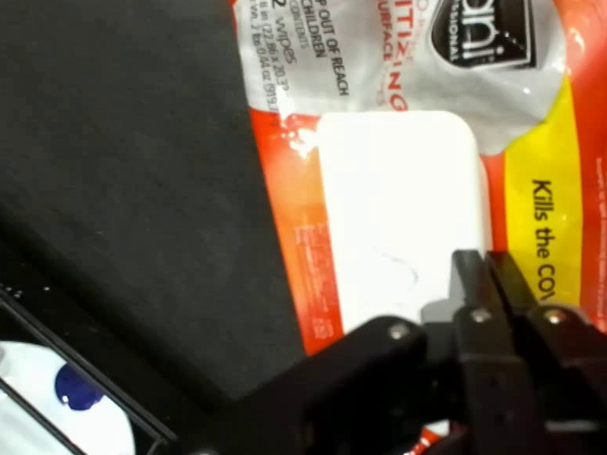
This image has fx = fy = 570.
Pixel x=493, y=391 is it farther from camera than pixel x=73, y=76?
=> No
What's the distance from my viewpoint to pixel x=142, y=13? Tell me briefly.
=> About 0.271 meters.
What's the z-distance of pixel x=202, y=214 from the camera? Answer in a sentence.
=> I'd estimate 0.294 meters.
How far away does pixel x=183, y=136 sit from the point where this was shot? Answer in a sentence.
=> It's roughly 0.283 meters from the lens.
